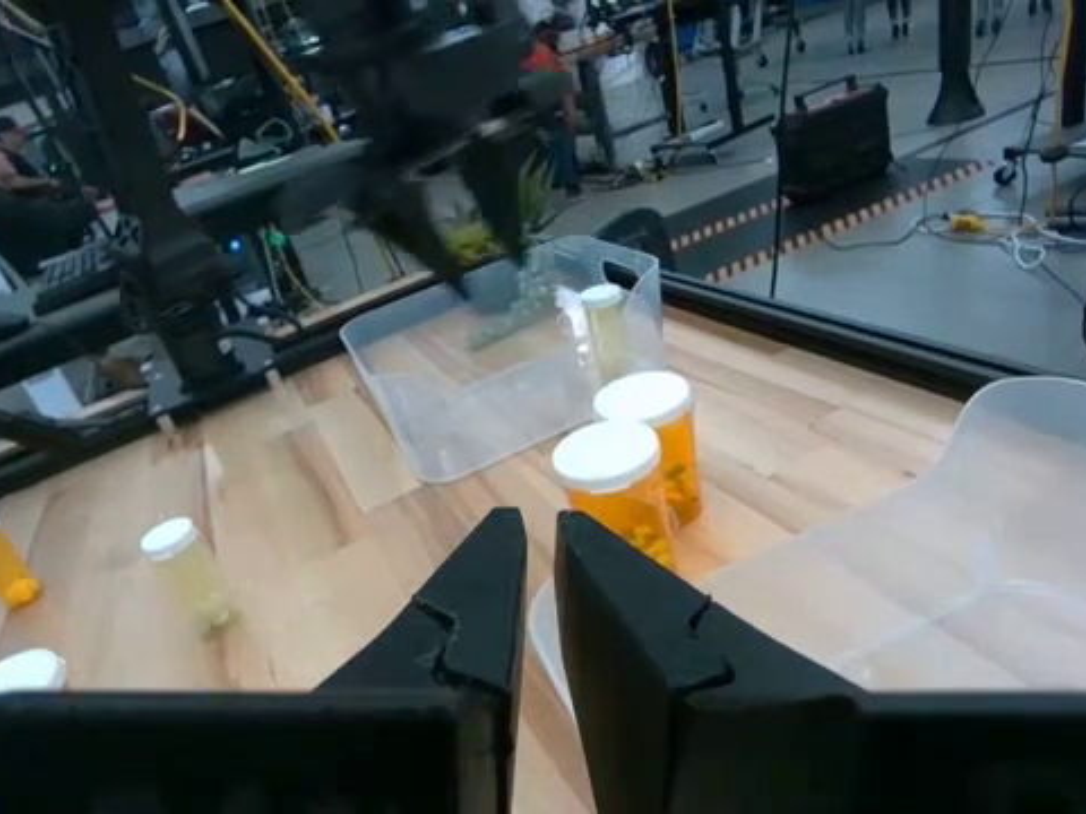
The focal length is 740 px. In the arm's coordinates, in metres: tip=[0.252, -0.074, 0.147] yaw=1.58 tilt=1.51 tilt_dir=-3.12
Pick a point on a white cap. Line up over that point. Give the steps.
White cap: pixel (605, 455)
Spot straight below the gripper: below the image
Error right in the image ≈ 0.019 m
Error up in the image ≈ 0.178 m
Image right, in the arm's axes = (cos(yaw), sin(yaw)) = (cos(1.58), sin(1.58)) = (-0.009, 1.000)
Image up, in the arm's axes = (-sin(yaw), cos(yaw)) = (-1.000, -0.009)
Move = error right × image right + error up × image up = 0.019 × (-0.009, 1.000) + 0.178 × (-1.000, -0.009) = (-0.178, 0.017) m
Goal = tip + move = (0.252, -0.074) + (-0.178, 0.017) = (0.074, -0.057) m
Length of the move = √((-0.178)² + 0.017²) = 0.179 m
Lined up already (within 0.02 m)? 0.179 ≥ 0.02, so no
